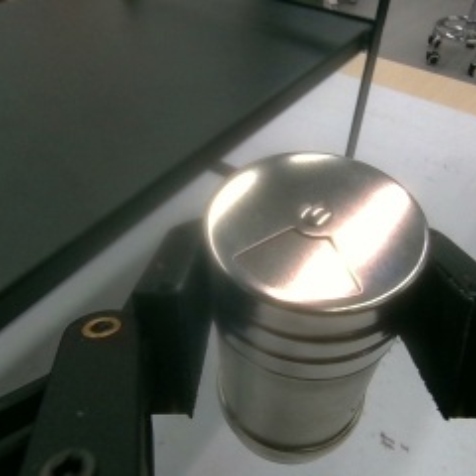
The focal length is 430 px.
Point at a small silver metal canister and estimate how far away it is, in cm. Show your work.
Pixel: (318, 225)
Edges: (214, 314), (390, 299)
Span in the image = √((390 - 214)² + (314 - 299)²) = 177 px
True span ≈ 2.9 cm
Depth = focal length × true span / span in the image = 430 × 2.9 / 177 = 7.0 cm
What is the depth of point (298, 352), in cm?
6.6
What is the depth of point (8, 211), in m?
0.137
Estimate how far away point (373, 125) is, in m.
0.451
